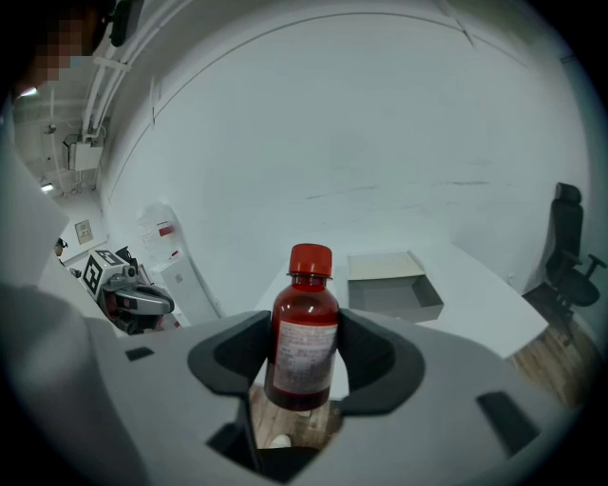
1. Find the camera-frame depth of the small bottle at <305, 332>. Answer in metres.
0.082 m.
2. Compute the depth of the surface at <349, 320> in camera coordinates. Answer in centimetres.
8.6 cm.
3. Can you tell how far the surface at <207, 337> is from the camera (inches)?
2.1 in.
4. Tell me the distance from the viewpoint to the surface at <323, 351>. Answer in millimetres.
82 mm.
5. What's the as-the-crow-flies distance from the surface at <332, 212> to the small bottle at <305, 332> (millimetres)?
566 mm.
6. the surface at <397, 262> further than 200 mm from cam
Yes.
